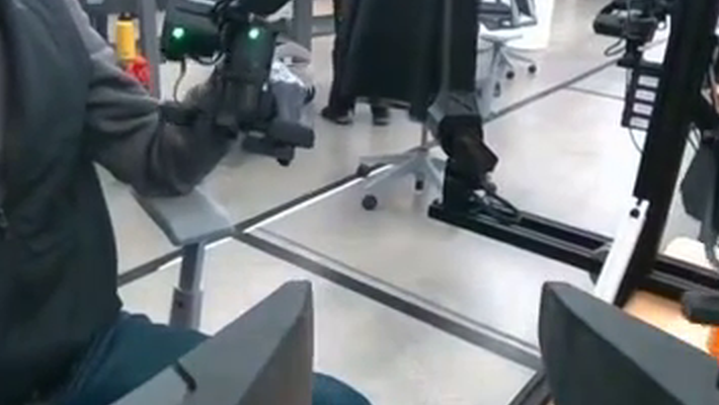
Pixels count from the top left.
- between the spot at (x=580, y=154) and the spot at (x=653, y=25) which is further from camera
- the spot at (x=580, y=154)
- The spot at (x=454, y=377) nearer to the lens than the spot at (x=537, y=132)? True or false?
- true
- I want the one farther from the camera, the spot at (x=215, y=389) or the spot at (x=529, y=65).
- the spot at (x=529, y=65)
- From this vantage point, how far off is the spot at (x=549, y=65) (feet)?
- about 17.9ft
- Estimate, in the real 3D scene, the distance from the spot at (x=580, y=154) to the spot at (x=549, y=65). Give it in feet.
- about 6.4ft
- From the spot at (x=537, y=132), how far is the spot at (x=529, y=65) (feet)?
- about 5.0ft
